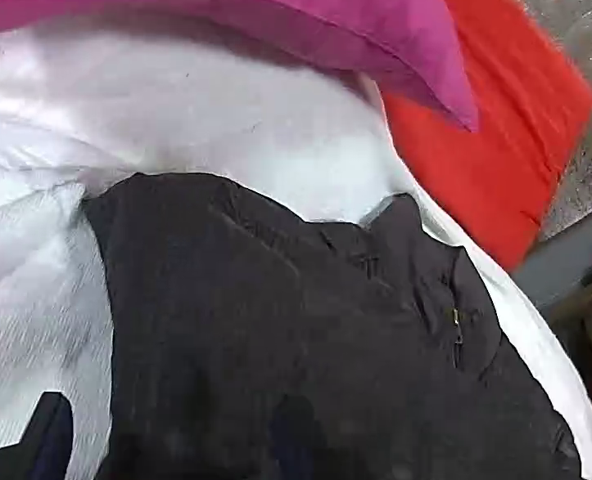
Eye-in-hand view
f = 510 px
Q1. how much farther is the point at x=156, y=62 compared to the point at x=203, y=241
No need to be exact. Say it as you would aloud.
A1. seven centimetres

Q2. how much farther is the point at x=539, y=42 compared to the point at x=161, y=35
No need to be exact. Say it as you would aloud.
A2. forty-two centimetres

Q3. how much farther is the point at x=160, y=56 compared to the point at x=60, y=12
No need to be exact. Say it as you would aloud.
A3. twelve centimetres

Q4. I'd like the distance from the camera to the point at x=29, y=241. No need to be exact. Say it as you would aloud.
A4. eighteen centimetres

